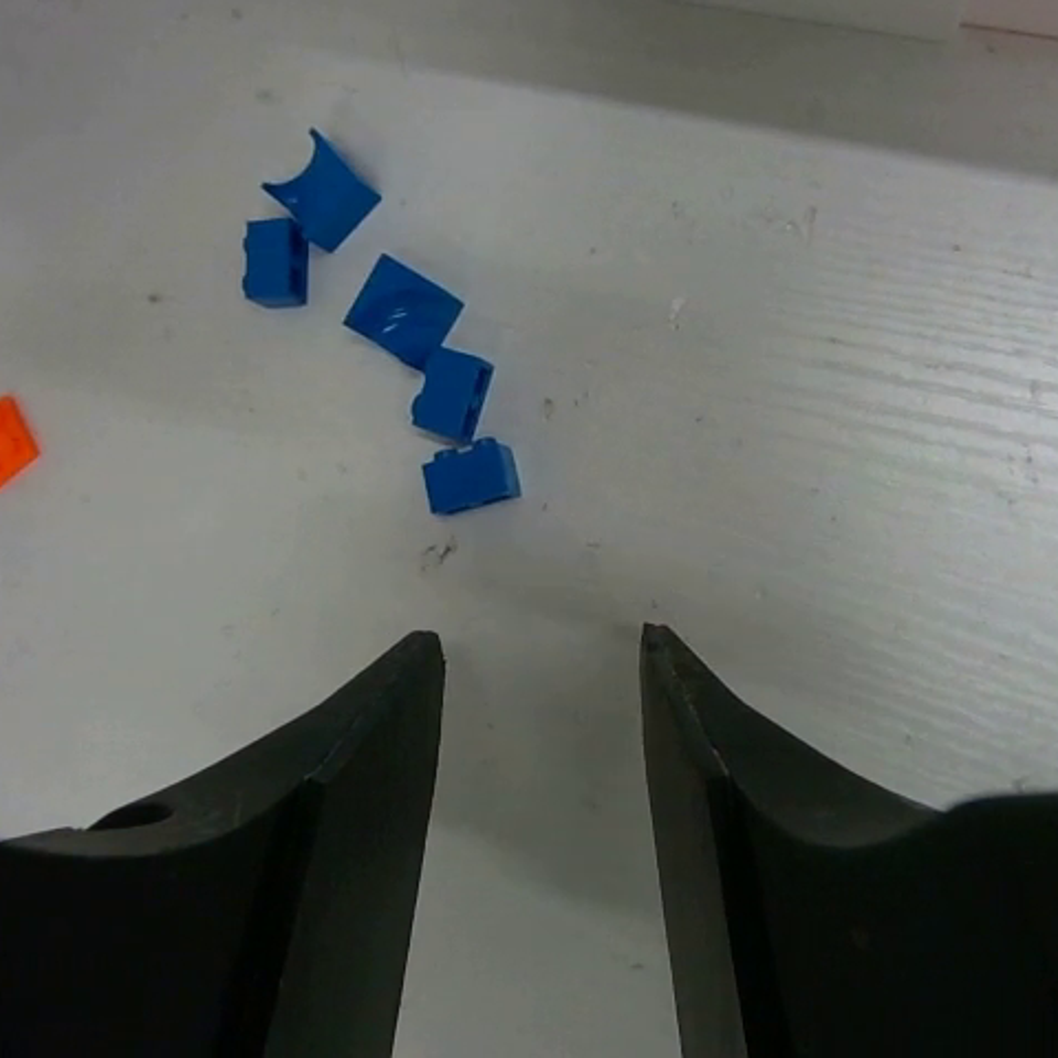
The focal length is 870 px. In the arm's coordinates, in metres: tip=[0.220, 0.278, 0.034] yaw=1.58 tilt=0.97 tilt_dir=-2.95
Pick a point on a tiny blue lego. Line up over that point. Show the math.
Tiny blue lego: at (329, 199)
Where the gripper would land: (563, 643)
Error right in the image ≈ -0.043 m
Error up in the image ≈ 0.088 m
Image right, in the arm's axes = (cos(yaw), sin(yaw)) = (cos(1.58), sin(1.58)) = (-0.009, 1.000)
Image up, in the arm's axes = (-sin(yaw), cos(yaw)) = (-1.000, -0.009)
Move = error right · image right + error up · image up = -0.043 · (-0.009, 1.000) + 0.088 · (-1.000, -0.009) = (-0.088, -0.044) m
Goal = tip + move = (0.220, 0.278) + (-0.088, -0.044) = (0.132, 0.234) m
Length of the move = √((-0.088)² + (-0.044)²) = 0.098 m
Lined up already (within 0.02 m)? 0.098 ≥ 0.02, so no
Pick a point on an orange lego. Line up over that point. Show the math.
Orange lego: at (1, 446)
Where the gripper would land: (563, 643)
Error right in the image ≈ -0.130 m
Error up in the image ≈ 0.045 m
Image right, in the arm's axes = (cos(yaw), sin(yaw)) = (cos(1.58), sin(1.58)) = (-0.009, 1.000)
Image up, in the arm's axes = (-sin(yaw), cos(yaw)) = (-1.000, -0.009)
Move = error right · image right + error up · image up = -0.130 · (-0.009, 1.000) + 0.045 · (-1.000, -0.009) = (-0.044, -0.130) m
Goal = tip + move = (0.220, 0.278) + (-0.044, -0.130) = (0.176, 0.148) m
Length of the move = √((-0.044)² + (-0.130)²) = 0.137 m
Lined up already (within 0.02 m)? 0.137 ≥ 0.02, so no
